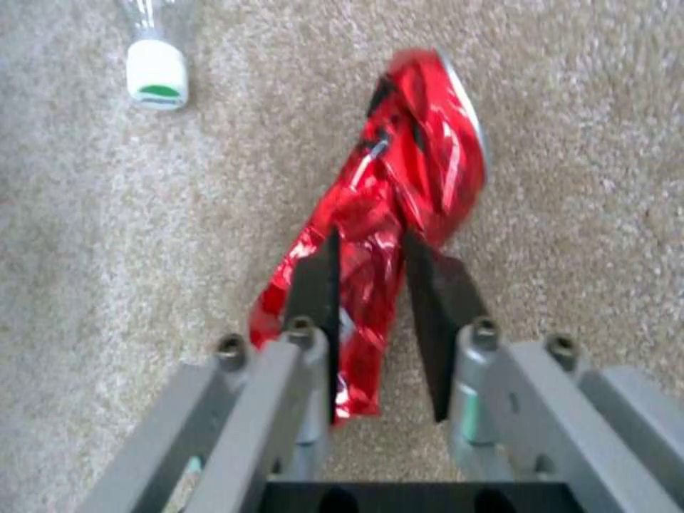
Q: I'm trying to figure out if the surface at x=431, y=459 or the surface at x=54, y=130 is closer to the camera. Which? Use a full sentence.
A: Depth-wise, of the surface at x=431, y=459 and the surface at x=54, y=130, the nearer is the surface at x=431, y=459.
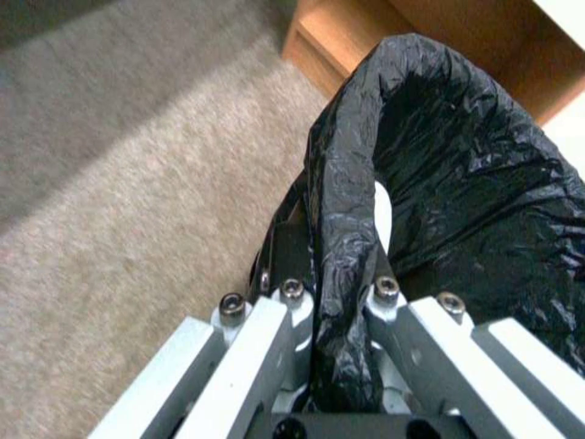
Q: I'm trying to figure out if the surface at x=534, y=137 or the surface at x=368, y=94 is closer to the camera. Which? Use a full sentence.
A: Depth-wise, of the surface at x=534, y=137 and the surface at x=368, y=94, the nearer is the surface at x=368, y=94.
